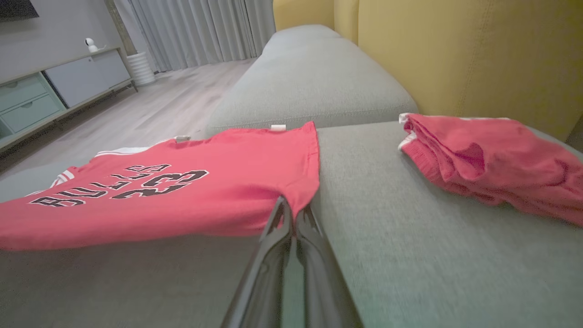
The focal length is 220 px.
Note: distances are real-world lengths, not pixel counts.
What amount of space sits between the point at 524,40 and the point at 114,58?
125.15 inches

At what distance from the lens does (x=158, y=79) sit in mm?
3033

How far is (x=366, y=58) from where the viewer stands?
32.24 inches

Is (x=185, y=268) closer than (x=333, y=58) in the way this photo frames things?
Yes

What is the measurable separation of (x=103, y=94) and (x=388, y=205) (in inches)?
114.63

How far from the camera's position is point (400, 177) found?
24.3cm

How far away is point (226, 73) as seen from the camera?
2724 millimetres

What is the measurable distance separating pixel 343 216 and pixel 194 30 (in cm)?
397.9

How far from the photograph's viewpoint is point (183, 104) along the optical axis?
1.917m

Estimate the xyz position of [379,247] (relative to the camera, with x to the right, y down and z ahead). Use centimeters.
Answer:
(7.1, 5.3, 18.1)

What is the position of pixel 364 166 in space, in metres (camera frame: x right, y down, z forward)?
(0.086, -0.019, 0.267)

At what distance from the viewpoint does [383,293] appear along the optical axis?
15.5 centimetres

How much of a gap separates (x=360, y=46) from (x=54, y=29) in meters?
2.860

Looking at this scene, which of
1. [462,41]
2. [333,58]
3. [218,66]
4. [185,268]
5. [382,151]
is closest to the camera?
[185,268]

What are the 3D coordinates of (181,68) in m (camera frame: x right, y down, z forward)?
(-1.738, -1.794, 3.494)

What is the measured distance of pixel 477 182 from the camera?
0.167m

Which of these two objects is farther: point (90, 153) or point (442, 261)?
point (90, 153)

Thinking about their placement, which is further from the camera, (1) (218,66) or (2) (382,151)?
(1) (218,66)

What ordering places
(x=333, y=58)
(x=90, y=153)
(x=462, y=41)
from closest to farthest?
(x=462, y=41) < (x=333, y=58) < (x=90, y=153)

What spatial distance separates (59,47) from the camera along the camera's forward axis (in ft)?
6.701

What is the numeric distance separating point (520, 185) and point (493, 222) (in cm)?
4.0

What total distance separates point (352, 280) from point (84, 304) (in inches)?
8.60

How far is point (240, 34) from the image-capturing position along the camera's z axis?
3.165 m
